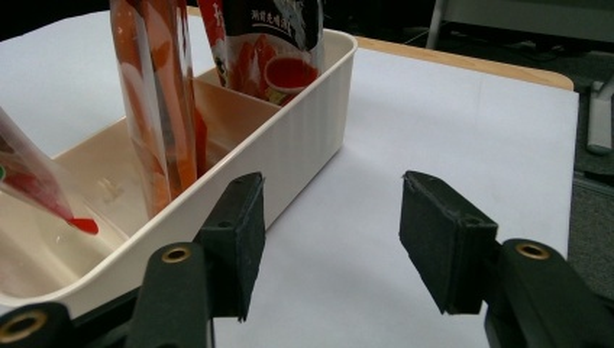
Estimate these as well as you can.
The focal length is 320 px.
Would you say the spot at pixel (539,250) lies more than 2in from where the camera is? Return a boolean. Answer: True
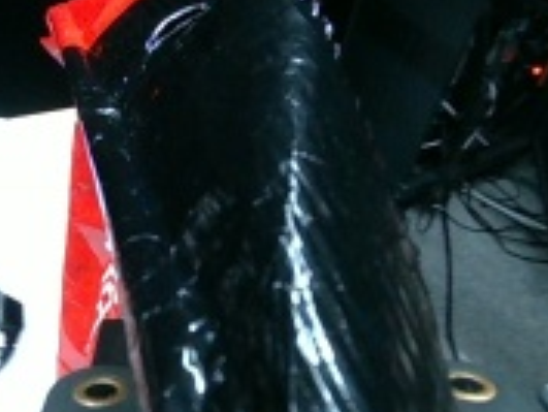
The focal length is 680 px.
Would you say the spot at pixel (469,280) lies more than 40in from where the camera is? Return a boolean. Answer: True
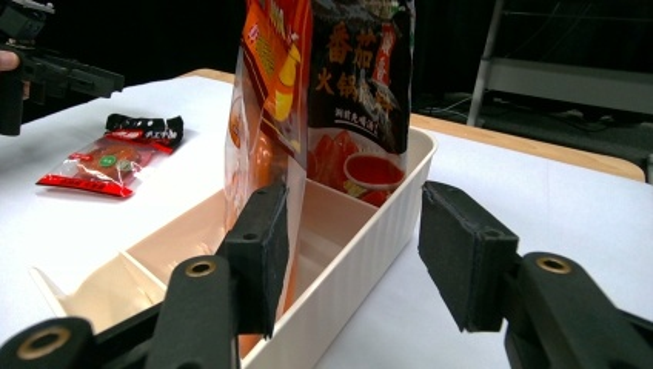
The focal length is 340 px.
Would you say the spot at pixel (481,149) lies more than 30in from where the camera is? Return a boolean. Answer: False
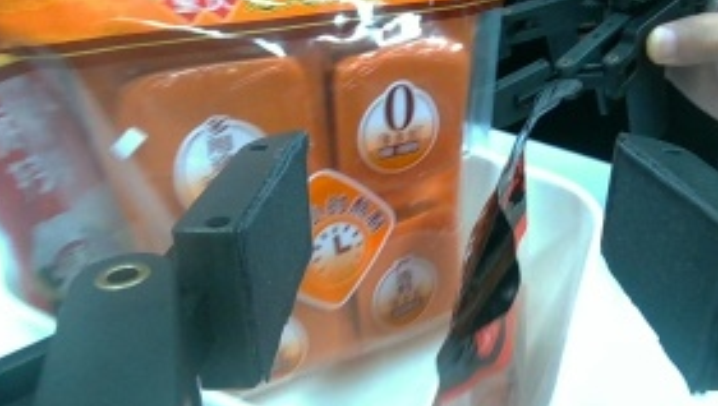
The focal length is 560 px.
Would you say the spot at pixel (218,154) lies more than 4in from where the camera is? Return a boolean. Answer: True
